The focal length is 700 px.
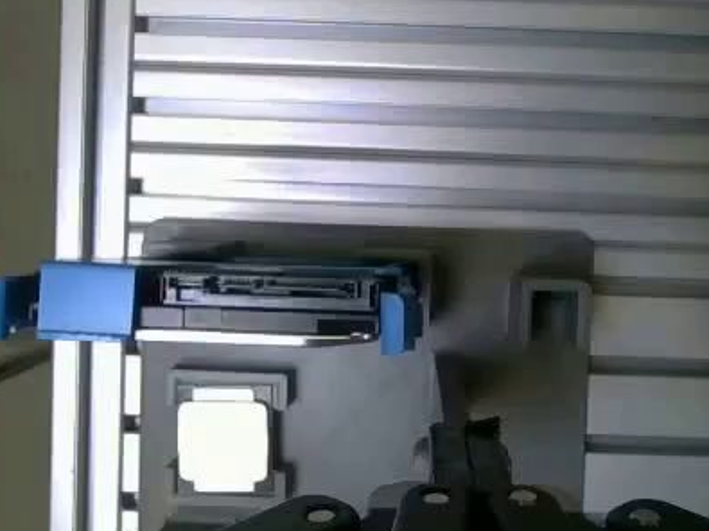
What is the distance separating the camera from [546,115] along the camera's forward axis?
33.2cm

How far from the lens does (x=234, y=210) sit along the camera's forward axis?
35.2 centimetres

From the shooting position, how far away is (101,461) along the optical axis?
369 millimetres

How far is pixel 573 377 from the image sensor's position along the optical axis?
1.099 feet

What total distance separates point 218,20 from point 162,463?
22.0cm

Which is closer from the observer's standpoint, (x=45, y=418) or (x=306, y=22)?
(x=306, y=22)

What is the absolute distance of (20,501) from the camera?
4.175ft

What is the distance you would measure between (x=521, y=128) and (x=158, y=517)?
0.855 feet

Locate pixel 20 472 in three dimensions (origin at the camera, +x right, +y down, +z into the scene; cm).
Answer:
(-57.2, 35.5, 126.9)

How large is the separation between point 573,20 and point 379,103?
10.2cm

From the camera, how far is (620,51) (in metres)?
0.326

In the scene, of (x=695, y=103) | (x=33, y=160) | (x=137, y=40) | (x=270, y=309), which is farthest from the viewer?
(x=33, y=160)

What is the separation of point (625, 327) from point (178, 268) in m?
0.228

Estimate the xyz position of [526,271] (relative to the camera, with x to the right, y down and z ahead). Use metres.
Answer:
(0.083, 0.003, 0.335)

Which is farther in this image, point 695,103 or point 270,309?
point 695,103

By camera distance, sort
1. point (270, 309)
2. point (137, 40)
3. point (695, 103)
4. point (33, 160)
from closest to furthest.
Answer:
point (270, 309)
point (695, 103)
point (137, 40)
point (33, 160)

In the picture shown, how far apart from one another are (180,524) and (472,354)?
16.4 cm

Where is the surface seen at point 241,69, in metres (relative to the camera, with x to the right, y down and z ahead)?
(-0.055, -0.097, 0.347)

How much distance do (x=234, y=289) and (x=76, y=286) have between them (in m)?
0.042

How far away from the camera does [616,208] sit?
33.2cm

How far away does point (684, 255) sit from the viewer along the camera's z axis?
1.084 ft

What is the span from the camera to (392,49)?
33.7 cm

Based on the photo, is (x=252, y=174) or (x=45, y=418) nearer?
(x=252, y=174)
